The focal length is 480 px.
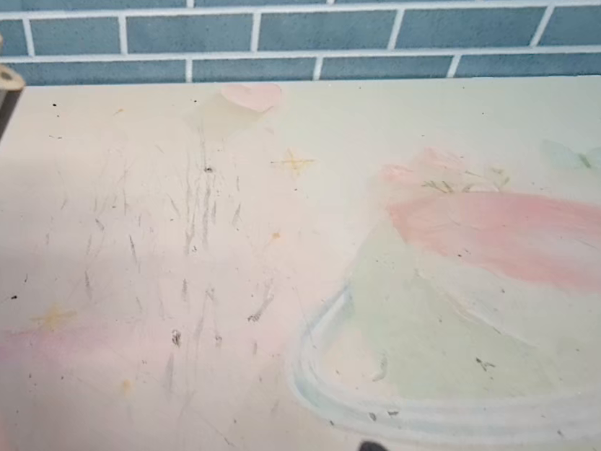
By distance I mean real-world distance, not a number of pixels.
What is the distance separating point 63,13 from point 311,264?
10.76 inches

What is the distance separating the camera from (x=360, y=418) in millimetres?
229

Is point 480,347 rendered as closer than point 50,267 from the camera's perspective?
No

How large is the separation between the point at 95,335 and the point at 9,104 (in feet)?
0.545

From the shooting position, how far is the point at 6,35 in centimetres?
34.5

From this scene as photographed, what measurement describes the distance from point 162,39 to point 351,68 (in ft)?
0.574

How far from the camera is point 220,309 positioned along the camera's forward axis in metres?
0.251

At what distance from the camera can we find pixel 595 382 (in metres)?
0.270

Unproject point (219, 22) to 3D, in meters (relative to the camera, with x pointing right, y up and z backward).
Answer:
(-0.068, 0.160, -0.401)

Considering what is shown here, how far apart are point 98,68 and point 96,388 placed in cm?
28.3

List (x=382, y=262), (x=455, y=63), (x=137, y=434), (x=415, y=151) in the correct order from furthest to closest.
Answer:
(x=455, y=63) > (x=415, y=151) > (x=382, y=262) > (x=137, y=434)

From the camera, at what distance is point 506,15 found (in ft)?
1.576

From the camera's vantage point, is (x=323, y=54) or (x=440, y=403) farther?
(x=323, y=54)

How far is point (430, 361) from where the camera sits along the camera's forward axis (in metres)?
0.257

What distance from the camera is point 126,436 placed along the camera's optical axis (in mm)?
196

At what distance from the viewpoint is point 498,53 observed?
1.654ft

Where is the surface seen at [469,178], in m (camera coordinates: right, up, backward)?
(0.102, 0.030, -0.366)

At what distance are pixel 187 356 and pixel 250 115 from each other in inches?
8.07

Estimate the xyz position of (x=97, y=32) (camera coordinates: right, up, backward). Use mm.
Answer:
(-168, 152, -371)

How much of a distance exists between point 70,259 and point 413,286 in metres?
0.184

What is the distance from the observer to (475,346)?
10.60 inches

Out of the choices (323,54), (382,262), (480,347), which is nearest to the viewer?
(480,347)

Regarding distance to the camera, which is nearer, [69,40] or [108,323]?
[108,323]
